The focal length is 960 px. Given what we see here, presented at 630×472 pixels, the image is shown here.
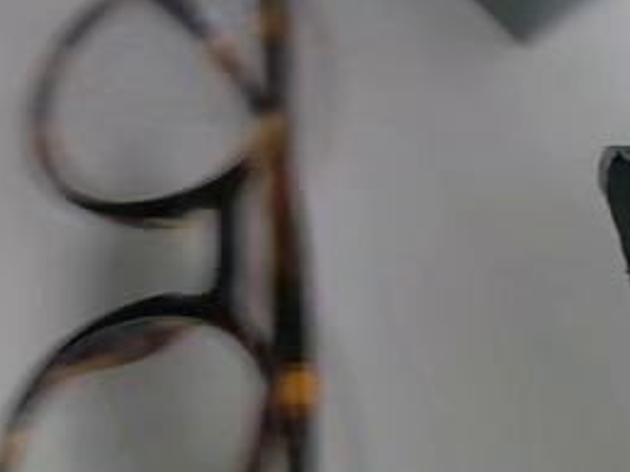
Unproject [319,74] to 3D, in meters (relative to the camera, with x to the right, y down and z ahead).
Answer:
(0.001, -0.030, 0.176)

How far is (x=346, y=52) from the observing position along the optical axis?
0.586ft

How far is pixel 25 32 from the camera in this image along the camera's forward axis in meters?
0.166

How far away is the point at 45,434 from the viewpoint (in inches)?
5.65

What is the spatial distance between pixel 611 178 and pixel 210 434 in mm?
73

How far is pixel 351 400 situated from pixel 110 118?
0.062 m

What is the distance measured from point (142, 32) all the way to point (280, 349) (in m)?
0.063

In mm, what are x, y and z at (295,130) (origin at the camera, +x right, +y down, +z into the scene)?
(-4, -19, 170)

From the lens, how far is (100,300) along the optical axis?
0.152 m

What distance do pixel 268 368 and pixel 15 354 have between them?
0.039 metres

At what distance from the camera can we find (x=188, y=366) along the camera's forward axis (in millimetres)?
151

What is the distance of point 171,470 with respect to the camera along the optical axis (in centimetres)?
14.5

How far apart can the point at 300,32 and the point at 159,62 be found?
27 millimetres

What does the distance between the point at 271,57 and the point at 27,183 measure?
0.165 feet

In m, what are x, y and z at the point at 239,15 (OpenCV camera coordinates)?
(-0.014, -0.041, 0.177)

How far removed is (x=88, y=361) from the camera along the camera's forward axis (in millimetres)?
149

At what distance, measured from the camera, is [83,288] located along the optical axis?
153 millimetres

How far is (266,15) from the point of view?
178mm
